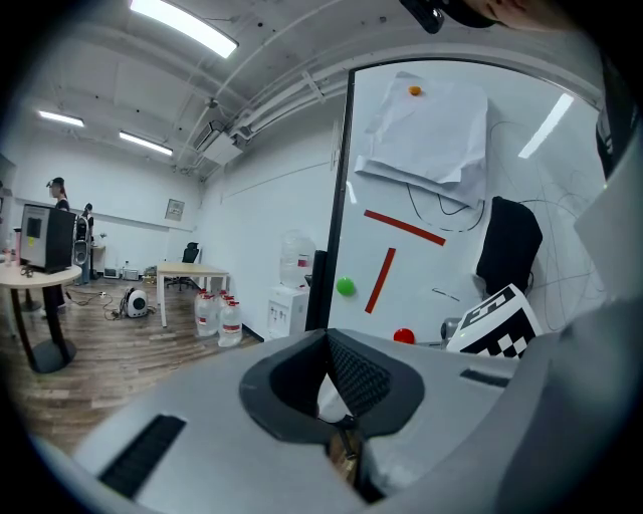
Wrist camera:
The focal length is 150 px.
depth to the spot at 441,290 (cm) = 18
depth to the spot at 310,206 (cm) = 147
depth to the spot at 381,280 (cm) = 22
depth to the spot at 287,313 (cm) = 114
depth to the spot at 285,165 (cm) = 174
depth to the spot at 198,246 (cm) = 312
